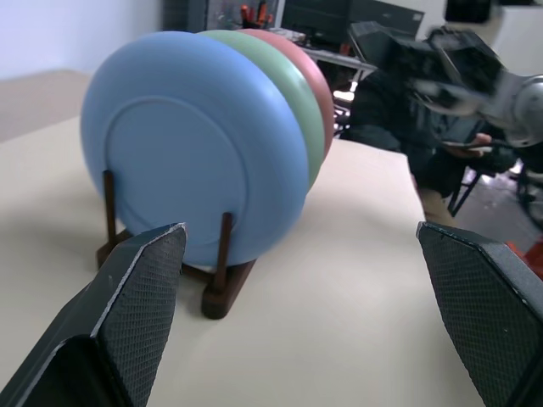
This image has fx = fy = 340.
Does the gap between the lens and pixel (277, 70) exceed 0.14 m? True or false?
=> True.
